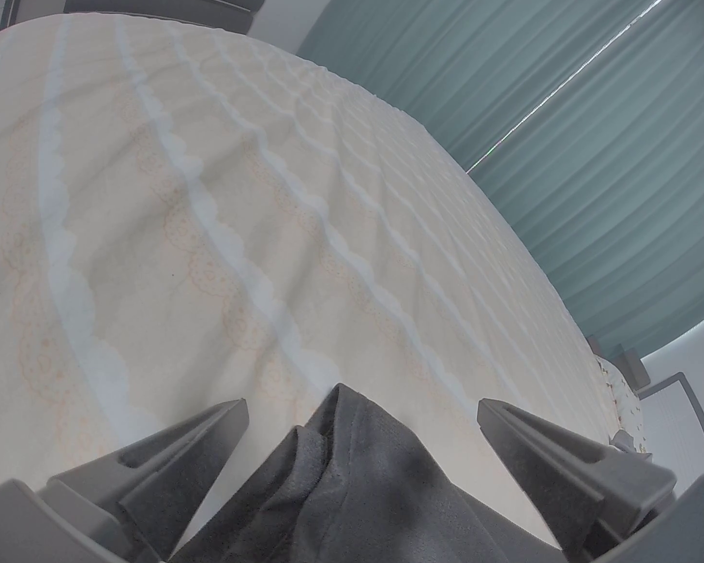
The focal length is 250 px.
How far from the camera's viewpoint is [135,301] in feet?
0.275

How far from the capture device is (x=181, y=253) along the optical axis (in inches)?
4.20

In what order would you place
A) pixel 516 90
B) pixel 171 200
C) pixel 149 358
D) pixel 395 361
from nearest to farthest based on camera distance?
pixel 149 358 < pixel 171 200 < pixel 395 361 < pixel 516 90

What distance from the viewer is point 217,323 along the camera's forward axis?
102 millimetres

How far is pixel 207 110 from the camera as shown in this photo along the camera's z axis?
16.9cm

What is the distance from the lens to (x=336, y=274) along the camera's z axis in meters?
0.161

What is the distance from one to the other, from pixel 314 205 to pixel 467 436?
0.663 ft

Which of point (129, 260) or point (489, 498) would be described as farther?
point (489, 498)

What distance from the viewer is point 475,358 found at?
0.683 feet

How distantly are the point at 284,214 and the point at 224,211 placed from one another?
39mm

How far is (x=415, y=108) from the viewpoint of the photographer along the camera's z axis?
1343mm

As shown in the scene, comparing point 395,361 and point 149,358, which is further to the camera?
point 395,361

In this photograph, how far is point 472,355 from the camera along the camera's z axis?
8.19 inches

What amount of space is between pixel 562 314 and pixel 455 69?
1.419 m

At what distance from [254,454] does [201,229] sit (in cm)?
10.9

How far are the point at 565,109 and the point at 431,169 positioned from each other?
1.200 m

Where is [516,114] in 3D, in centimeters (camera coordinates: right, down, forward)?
(89.3, -91.9, 106.1)

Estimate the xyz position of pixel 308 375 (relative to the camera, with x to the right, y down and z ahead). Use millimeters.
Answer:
(-21, 45, 115)

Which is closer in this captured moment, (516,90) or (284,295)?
(284,295)

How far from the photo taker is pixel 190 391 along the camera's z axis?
0.081m

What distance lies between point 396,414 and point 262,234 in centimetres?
12.9

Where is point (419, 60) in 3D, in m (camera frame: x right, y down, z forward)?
(0.403, -1.352, 1.196)

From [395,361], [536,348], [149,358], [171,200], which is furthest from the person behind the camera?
[536,348]
